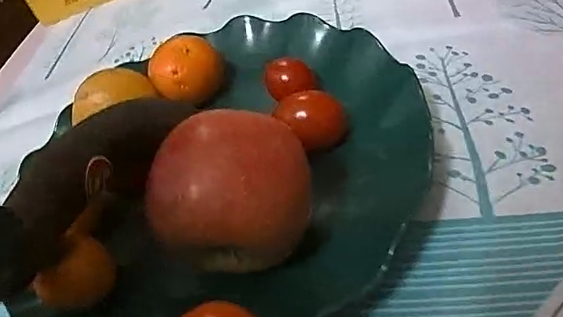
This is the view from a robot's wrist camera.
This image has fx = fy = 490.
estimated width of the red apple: 6.2cm
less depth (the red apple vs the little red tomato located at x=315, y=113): the red apple
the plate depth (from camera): 20.7cm
